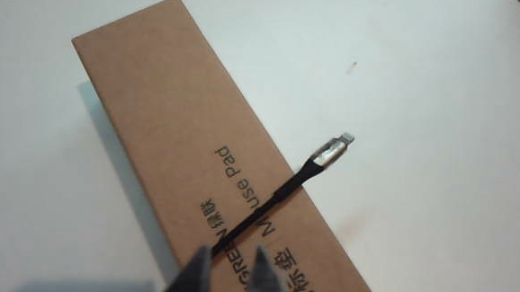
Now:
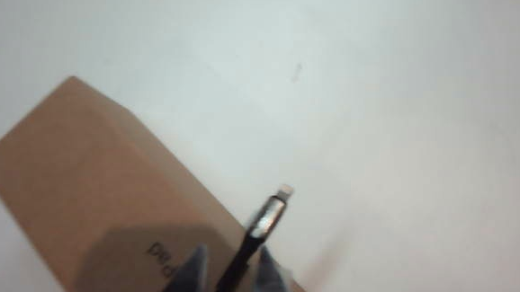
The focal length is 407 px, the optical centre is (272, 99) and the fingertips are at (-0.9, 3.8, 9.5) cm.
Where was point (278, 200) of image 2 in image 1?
[340, 141]
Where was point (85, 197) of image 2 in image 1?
[169, 92]
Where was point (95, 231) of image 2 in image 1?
[172, 122]
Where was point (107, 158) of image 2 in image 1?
[195, 68]
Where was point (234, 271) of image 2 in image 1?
[291, 187]
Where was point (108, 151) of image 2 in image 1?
[197, 63]
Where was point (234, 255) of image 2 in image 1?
[292, 176]
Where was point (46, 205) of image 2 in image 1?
[130, 89]
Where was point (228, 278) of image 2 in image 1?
[285, 191]
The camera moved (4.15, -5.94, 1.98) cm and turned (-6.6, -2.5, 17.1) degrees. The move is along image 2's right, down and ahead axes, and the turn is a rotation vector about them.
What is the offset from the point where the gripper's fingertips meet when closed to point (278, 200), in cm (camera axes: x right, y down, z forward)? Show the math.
Match in image 1: (340, 141)
Lens distortion: small
With the camera's turn undone = (340, 141) rotated by (6.6, 2.5, -17.1) degrees = (360, 70)
Shift in y = 70 − 200 = -130 px
Pixels from centre = 70 − 99 = -29 px
Depth = (focal length × move down − pixels from centre × move ahead) ÷ shift = (407 × (-5.94) − (-29) × 1.98) ÷ (-130) = (-2417.58 − (-57.42)) ÷ (-130) = -2360.16 ÷ (-130) = 18.2 cm
Right of the camera = (x − centre x) × depth ÷ focal length = (278 − 272) × 18.2 ÷ 407 = 0.3 cm
Down from the camera = (y − centre y) × depth ÷ focal length = (200 − 99) × 18.2 ÷ 407 = 4.5 cm
Offset = (right, down, depth) − fingertips = (0.3, 4.5, 18.2) − (-0.9, 3.8, 9.5) = (1.2, 0.7, 8.7) cm
Between the fingers? no
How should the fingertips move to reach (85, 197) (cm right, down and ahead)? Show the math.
Match in image 1: (169, 92)
Lens distortion: small
With the camera's turn undone = (169, 92) rotated by (6.6, 2.5, -17.1) degrees = (183, 74)
Shift in y = 74 − 197 = -123 px
Pixels from centre = 74 − 99 = -25 px
Depth = (focal length × move down − pixels from centre × move ahead) ÷ shift = (407 × (-5.94) − (-25) × 1.98) ÷ (-123) = (-2417.58 − (-49.5)) ÷ (-123) = -2368.08 ÷ (-123) = 19.3 cm
Right of the camera = (x − centre x) × depth ÷ focal length = (85 − 272) × 19.3 ÷ 407 = -8.9 cm
Down from the camera = (y − centre y) × depth ÷ focal length = (197 − 99) × 19.3 ÷ 407 = 4.6 cm
Offset = (right, down, depth) − fingertips = (-8.9, 4.6, 19.3) − (-0.9, 3.8, 9.5) = (-8.0, 0.8, 9.8) cm
Between the fingers? no
